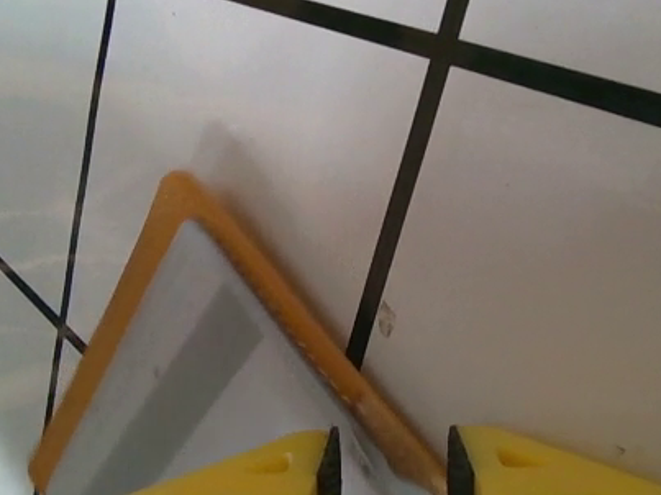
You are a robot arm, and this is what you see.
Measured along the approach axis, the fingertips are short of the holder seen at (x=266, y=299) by 4 cm.
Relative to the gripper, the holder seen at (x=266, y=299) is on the left.
